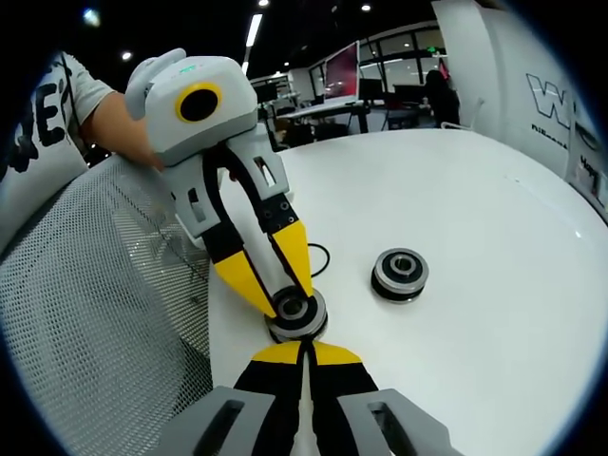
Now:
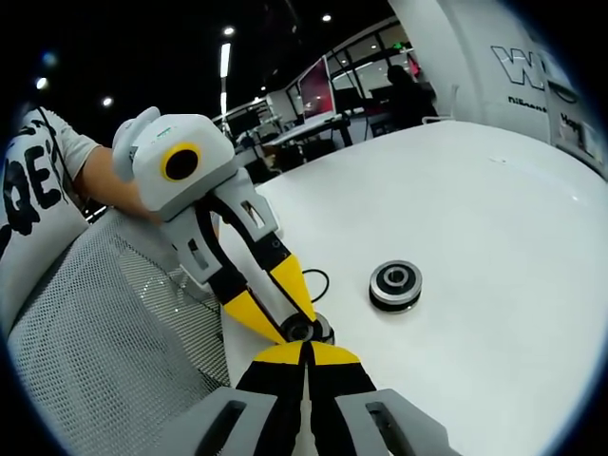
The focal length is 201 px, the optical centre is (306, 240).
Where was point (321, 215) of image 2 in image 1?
[329, 191]
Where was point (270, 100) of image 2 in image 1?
[291, 76]
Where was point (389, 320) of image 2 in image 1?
[389, 308]
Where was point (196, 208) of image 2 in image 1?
[203, 157]
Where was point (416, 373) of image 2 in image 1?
[411, 369]
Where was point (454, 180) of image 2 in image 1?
[467, 186]
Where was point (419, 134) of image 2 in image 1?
[437, 136]
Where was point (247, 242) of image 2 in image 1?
[252, 201]
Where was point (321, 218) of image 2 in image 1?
[329, 195]
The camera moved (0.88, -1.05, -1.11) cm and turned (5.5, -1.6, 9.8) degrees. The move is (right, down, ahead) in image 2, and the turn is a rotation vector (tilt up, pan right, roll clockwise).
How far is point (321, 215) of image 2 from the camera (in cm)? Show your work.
Same point in image 1: (329, 191)
Lens distortion: small
With the camera's turn undone = (329, 191) rotated by (-5.5, 1.6, -9.8) degrees = (327, 207)
Parallax in y = 207 − 215 = -8 px, too small to triangulate
Depth by eye ≈ 29.1 cm
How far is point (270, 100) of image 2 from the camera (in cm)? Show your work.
Same point in image 1: (291, 76)
Lens distortion: too large to triangulate
Depth by eye ≈ 363.0 cm
